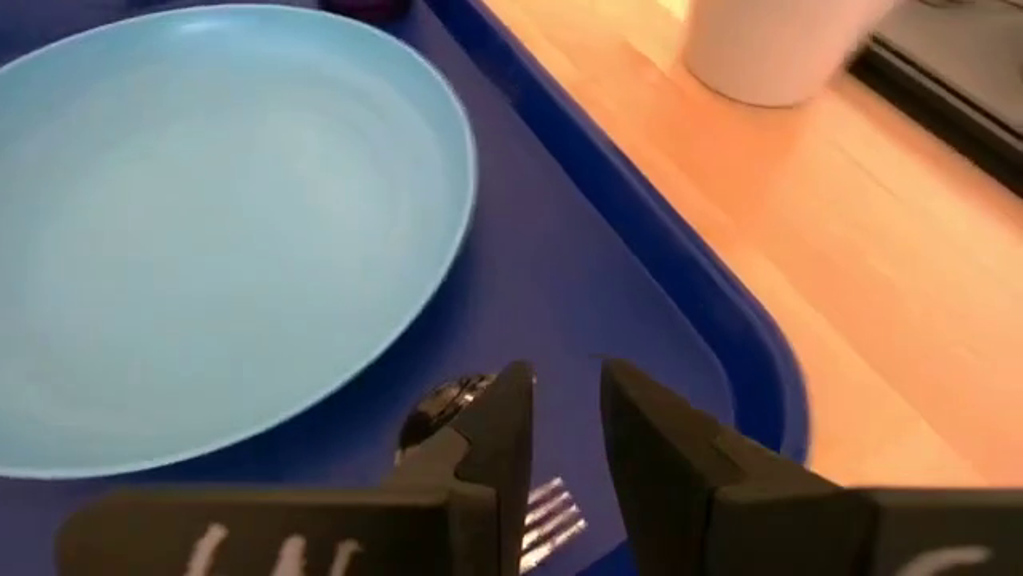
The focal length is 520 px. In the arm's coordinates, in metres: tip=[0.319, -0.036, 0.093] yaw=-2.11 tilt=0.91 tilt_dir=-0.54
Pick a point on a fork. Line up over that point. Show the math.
Fork: at (555, 522)
Spot straight below the gripper: (539, 478)
Error right in the picture ≈ 0.006 m
Error up in the picture ≈ -0.016 m
Picture right, in the arm's axes = (cos(yaw), sin(yaw)) = (cos(-2.11), sin(-2.11)) = (-0.513, -0.858)
Picture up, in the arm's axes = (-sin(yaw), cos(yaw)) = (0.858, -0.513)
Move = error right × picture right + error up × picture up = 0.006 × (-0.513, -0.858) + (-0.016) × (0.858, -0.513) = (-0.017, 0.003) m
Goal = tip + move = (0.319, -0.036) + (-0.017, 0.003) = (0.302, -0.033) m
Distance to move = √((-0.017)² + 0.003²) = 0.017 m
Lined up before the move (within 0.02 m)? 0.017 < 0.02, so yes
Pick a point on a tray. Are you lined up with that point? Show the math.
Tray: at (587, 279)
Spot straight below the gripper: (539, 478)
Error right in the picture ≈ 0.025 m
Error up in the picture ≈ 0.091 m
Picture right, in the arm's axes = (cos(yaw), sin(yaw)) = (cos(-2.11), sin(-2.11)) = (-0.513, -0.858)
Picture up, in the arm's axes = (-sin(yaw), cos(yaw)) = (0.858, -0.513)
Move = error right × picture right + error up × picture up = 0.025 × (-0.513, -0.858) + 0.091 × (0.858, -0.513) = (0.065, -0.068) m
Goal = tip + move = (0.319, -0.036) + (0.065, -0.068) = (0.384, -0.104) m
Distance to move = √(0.065² + (-0.068)²) = 0.094 m
Lined up (within 0.02 m)? 0.094 ≥ 0.02, so no
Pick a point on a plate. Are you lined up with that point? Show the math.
Plate: at (240, 152)
Spot straight below the gripper: (539, 478)
Error right in the picture ≈ -0.154 m
Error up in the picture ≈ 0.157 m
Picture right, in the arm's axes = (cos(yaw), sin(yaw)) = (cos(-2.11), sin(-2.11)) = (-0.513, -0.858)
Picture up, in the arm's axes = (-sin(yaw), cos(yaw)) = (0.858, -0.513)
Move = error right × picture right + error up × picture up = -0.154 × (-0.513, -0.858) + 0.157 × (0.858, -0.513) = (0.214, 0.052) m
Goal = tip + move = (0.319, -0.036) + (0.214, 0.052) = (0.533, 0.016) m
Distance to move = √(0.214² + 0.052²) = 0.220 m
Lined up (within 0.02 m)? 0.220 ≥ 0.02, so no
